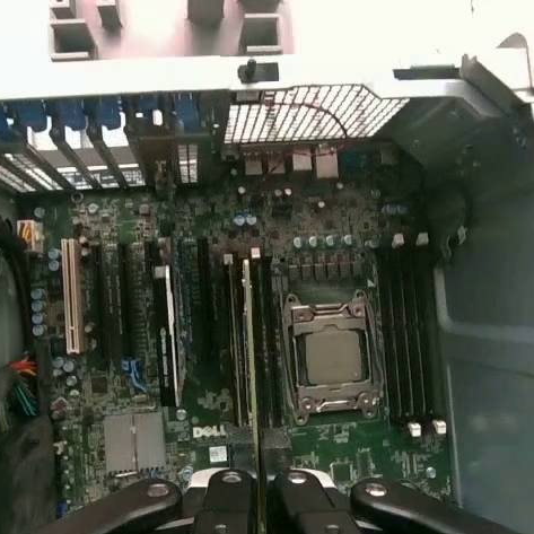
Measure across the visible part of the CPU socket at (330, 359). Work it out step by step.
Physical size: about 8.3 cm
Edge pixels: (325, 305), (336, 410)
Size in the image = sqrt((336 - 325)^2 + (410 - 305)^2) = 106 px
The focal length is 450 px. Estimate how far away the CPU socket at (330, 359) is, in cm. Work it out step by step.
Distance = focal length * physical size / size in the image = 450 * 8.3 / 106 = 35.2 cm
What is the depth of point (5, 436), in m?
0.26
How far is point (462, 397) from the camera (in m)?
0.34
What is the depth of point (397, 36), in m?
0.40
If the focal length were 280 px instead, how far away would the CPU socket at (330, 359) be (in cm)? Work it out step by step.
Distance = focal length * physical size / size in the image = 280 * 8.3 / 106 = 21.9 cm
